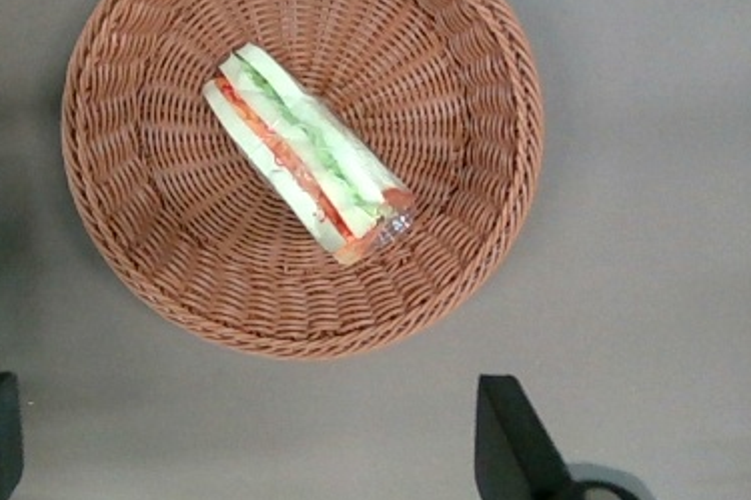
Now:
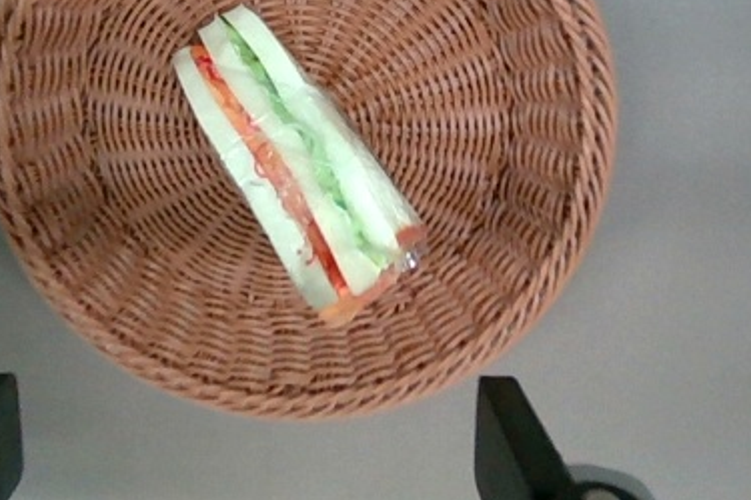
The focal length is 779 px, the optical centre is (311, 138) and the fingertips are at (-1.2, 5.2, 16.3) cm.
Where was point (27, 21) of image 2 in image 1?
[92, 76]
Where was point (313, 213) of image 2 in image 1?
[321, 186]
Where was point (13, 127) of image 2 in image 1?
[90, 157]
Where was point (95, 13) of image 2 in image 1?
[139, 63]
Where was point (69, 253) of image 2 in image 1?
[141, 249]
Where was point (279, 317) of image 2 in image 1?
[309, 281]
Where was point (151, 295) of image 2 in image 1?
[207, 275]
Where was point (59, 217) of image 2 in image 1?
[130, 222]
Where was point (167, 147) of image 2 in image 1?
[205, 158]
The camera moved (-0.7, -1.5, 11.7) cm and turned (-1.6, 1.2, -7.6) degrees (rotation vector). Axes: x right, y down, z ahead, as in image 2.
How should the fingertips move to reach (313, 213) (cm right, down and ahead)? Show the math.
Same point in image 1: (321, 186)
Lens distortion: small
Without the rotation = (321, 186) rotated by (1.6, -1.2, 7.6) degrees = (300, 164)
Parallax in y = 164 - 213 = -49 px
Pixels from centre = 164 - 138 = 26 px
Depth = (focal length · move down - pixels from centre · move ahead) / parallax = (779 · (-1.5) - 26 · 11.7) / (-49) = (-1168.5 - 304.2) / (-49) = -1472.7 / (-49) = 30.1 cm
Right of the camera = (x - centre x) · depth / focal length = (313 - 311) · 30.1 / 779 = 0.1 cm
Down from the camera = (y - centre y) · depth / focal length = (213 - 138) · 30.1 / 779 = 2.9 cm
From the fingertips = (right, down, depth) - fingertips = (0.1, 2.9, 30.1) - (-1.2, 5.2, 16.3) = (1.3, -2.3, 13.8) cm
Between the fingers? no
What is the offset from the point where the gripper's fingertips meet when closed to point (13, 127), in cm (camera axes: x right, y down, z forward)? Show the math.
Same point in image 1: (90, 157)
Lens distortion: small
Without the rotation = (90, 157) rotated by (1.6, -1.2, 7.6) degrees = (73, 105)
Parallax in x = 73 - 13 = 60 px
Pixels from centre = 73 - 311 = -238 px
Depth = (focal length · move right - pixels from centre · move ahead) / parallax = (779 · (-0.7) - (-238) · 11.7) / 60 = (-545.3 - (-2784.6)) / 60 = 2239.3 / 60 = 37.3 cm
Right of the camera ≈ -14.4 cm
Down from the camera ≈ -0.6 cm
From the fingertips = (right, down, depth) - fingertips = (-14.4, -0.6, 37.3) - (-1.2, 5.2, 16.3) = (-13.2, -5.8, 21.0) cm
Between the fingers? no
